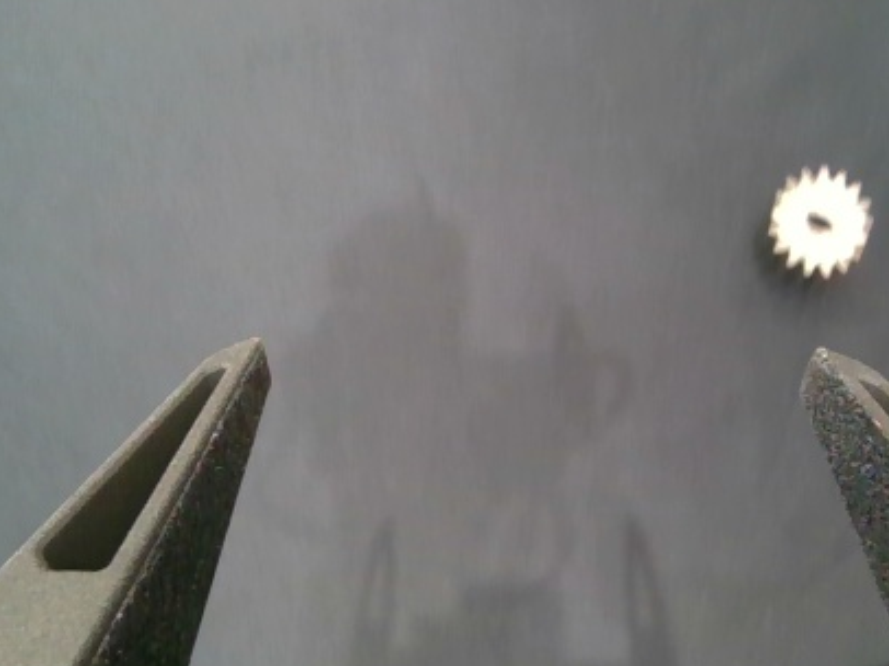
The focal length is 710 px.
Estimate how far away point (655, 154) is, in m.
0.342
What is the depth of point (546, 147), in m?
0.343
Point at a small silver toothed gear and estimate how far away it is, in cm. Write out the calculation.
Position in the image: (820, 220)
Opposite edges: (774, 210), (867, 236)
Size in the image = sqrt((867 - 774)^2 + (236 - 210)^2) = 97 px
True size: about 4.1 cm
Depth = focal length * true size / size in the image = 710 * 4.1 / 97 = 30.0 cm
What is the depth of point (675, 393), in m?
0.315
